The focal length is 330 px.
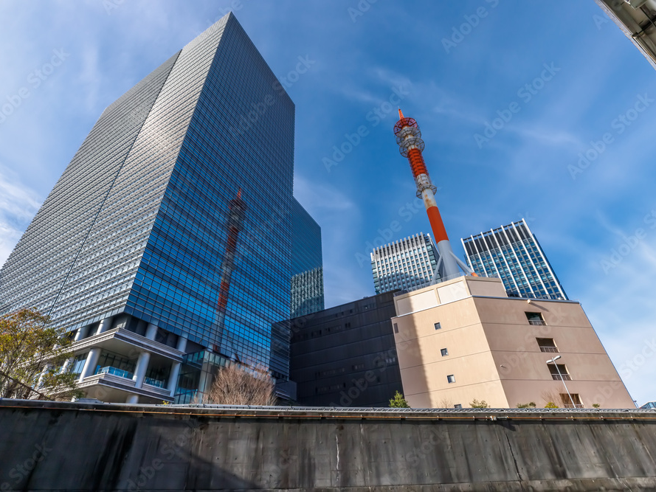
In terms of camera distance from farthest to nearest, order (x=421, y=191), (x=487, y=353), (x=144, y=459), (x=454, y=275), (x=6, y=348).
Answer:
(x=421, y=191), (x=454, y=275), (x=487, y=353), (x=6, y=348), (x=144, y=459)

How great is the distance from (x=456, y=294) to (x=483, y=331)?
277 inches

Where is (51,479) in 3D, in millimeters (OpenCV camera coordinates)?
(-9830, 8256, 11463)

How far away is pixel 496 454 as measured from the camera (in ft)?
54.3

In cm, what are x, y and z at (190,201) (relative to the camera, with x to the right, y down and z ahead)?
(-2772, -907, 6580)

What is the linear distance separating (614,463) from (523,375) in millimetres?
23131

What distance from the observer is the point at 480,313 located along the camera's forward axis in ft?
141

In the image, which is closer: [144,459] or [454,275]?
[144,459]

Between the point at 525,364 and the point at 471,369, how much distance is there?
598 centimetres

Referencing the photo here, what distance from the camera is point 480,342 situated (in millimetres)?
40798

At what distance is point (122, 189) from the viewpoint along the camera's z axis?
239ft

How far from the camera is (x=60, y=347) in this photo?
1386 inches

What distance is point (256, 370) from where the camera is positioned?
5571 centimetres

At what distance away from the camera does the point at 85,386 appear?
4269cm

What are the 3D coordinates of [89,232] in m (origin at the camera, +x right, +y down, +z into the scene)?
(-52.37, -2.98, 71.18)

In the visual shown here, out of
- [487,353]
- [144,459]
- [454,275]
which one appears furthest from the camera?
[454,275]

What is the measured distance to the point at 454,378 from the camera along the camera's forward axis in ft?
136

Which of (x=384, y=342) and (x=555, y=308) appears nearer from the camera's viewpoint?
(x=555, y=308)

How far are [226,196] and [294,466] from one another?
2696 inches

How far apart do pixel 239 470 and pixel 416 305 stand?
40.2m

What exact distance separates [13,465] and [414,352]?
42037mm

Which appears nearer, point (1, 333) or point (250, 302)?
point (1, 333)

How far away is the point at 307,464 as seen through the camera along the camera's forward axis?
14.3 meters
